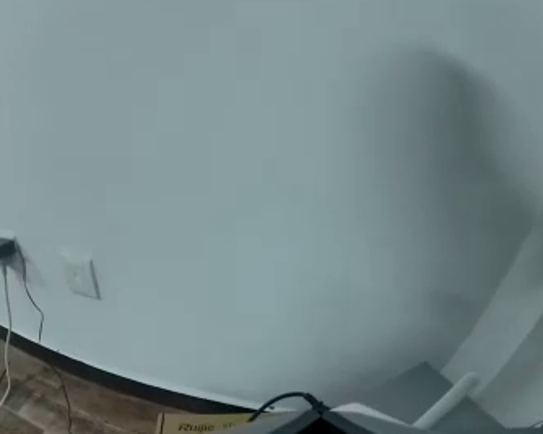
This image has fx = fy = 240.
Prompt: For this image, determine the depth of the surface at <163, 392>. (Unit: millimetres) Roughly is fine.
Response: Around 507 mm

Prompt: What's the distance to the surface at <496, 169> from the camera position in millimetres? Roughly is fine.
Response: Around 306 mm

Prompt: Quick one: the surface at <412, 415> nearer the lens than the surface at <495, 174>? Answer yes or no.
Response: Yes

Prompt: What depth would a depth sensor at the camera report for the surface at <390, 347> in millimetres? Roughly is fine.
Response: Around 399 mm

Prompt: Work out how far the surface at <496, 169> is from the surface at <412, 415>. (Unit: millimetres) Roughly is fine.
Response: Around 411 mm

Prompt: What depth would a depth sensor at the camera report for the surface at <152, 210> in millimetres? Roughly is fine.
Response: Around 400 mm

